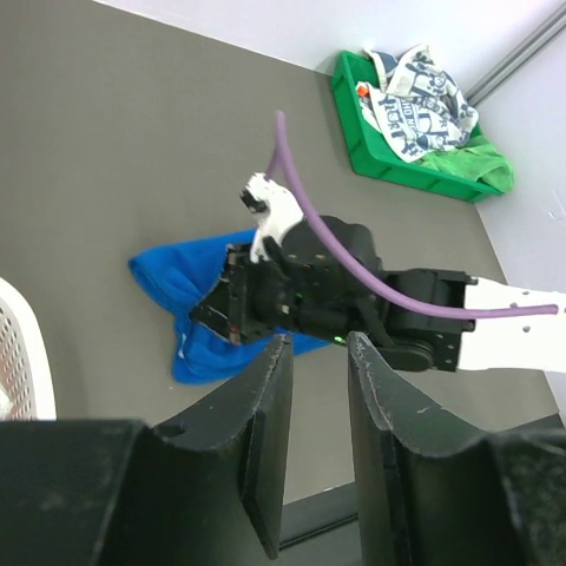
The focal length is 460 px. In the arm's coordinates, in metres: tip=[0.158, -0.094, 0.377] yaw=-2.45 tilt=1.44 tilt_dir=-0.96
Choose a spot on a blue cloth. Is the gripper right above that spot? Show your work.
Blue cloth: pixel (177, 274)
Where the gripper would land: (107, 479)
Gap right in the picture ≈ 0.022 m
Gap up in the picture ≈ 0.216 m
Picture right, in the arm's axes = (cos(yaw), sin(yaw)) = (cos(-2.45), sin(-2.45)) = (-0.770, -0.638)
Picture up, in the arm's axes = (-sin(yaw), cos(yaw)) = (0.638, -0.770)
Move = gap right * picture right + gap up * picture up = 0.022 * (-0.770, -0.638) + 0.216 * (0.638, -0.770) = (0.121, -0.180) m
Target = tip + move = (0.158, -0.094) + (0.121, -0.180) = (0.279, -0.274) m
Length of the move = sqrt(0.121^2 + (-0.180)^2) = 0.217 m
Lined up (within 0.02 m)? 0.217 >= 0.02, so no
